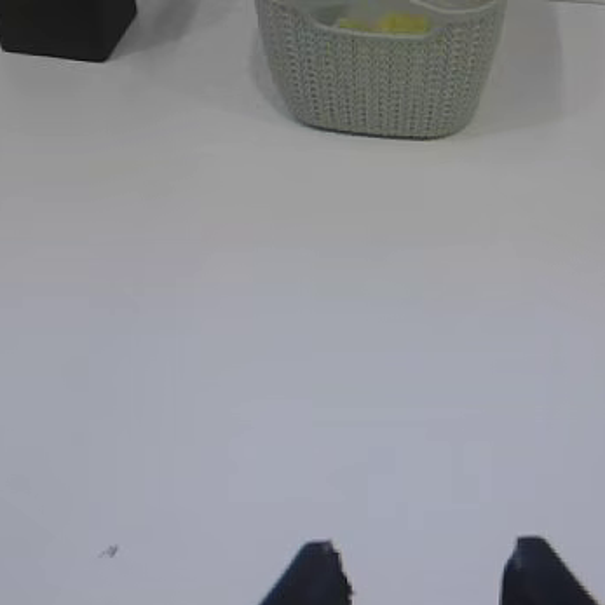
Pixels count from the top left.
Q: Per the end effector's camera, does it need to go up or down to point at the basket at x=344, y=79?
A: up
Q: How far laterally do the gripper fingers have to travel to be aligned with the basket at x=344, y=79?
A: 36 mm left
